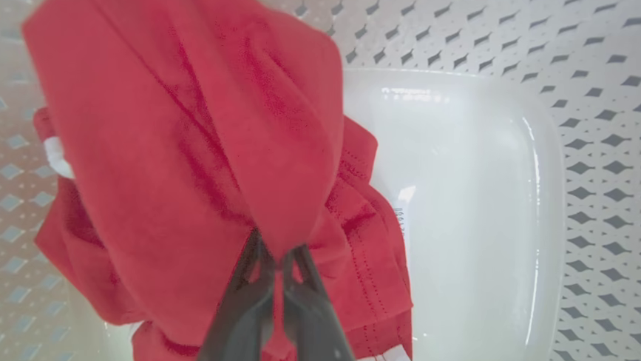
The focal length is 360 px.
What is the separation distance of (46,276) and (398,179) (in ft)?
0.577

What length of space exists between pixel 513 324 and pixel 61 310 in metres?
0.237

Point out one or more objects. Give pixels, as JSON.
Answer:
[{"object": "red garment", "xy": [185, 127]}]

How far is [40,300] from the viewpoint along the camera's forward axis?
138 mm

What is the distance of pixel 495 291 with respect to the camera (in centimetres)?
20.9

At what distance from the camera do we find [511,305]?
0.207 meters

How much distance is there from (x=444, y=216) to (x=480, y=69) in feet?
0.250

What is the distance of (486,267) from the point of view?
20.9 centimetres

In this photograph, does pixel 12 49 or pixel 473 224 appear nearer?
pixel 12 49

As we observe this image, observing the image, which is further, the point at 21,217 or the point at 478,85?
the point at 478,85

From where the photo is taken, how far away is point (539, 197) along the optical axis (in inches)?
8.07

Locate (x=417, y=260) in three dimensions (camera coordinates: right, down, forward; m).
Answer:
(0.052, 0.044, 0.200)

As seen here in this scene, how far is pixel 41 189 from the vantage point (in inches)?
5.48

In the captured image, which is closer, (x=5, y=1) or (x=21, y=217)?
(x=5, y=1)

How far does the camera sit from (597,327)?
6.82 inches

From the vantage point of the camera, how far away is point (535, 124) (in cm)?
20.3

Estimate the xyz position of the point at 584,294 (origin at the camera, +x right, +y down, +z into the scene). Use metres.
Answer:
(0.127, 0.055, 0.181)

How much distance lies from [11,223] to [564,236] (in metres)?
0.253
